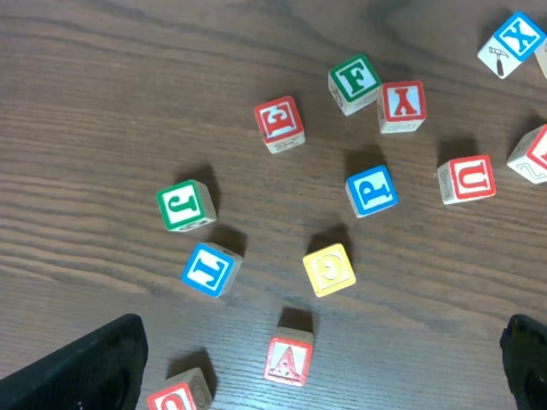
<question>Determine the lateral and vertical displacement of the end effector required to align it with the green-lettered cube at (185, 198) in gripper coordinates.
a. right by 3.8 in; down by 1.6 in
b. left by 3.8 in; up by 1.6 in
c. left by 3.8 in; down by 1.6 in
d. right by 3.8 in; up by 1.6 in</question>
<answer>c.</answer>
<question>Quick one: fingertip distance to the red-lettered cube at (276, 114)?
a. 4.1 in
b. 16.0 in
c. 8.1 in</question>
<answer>c.</answer>
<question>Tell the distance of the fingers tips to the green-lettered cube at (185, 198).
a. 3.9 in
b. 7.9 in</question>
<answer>b.</answer>
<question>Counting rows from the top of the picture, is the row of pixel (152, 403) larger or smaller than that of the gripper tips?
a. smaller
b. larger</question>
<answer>b.</answer>
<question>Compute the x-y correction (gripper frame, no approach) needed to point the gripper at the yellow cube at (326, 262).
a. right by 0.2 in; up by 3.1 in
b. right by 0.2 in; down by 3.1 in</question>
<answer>b.</answer>
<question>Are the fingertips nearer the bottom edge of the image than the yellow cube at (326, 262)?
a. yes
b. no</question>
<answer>a.</answer>
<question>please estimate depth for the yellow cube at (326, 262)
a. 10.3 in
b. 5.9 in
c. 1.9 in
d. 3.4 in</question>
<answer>a.</answer>
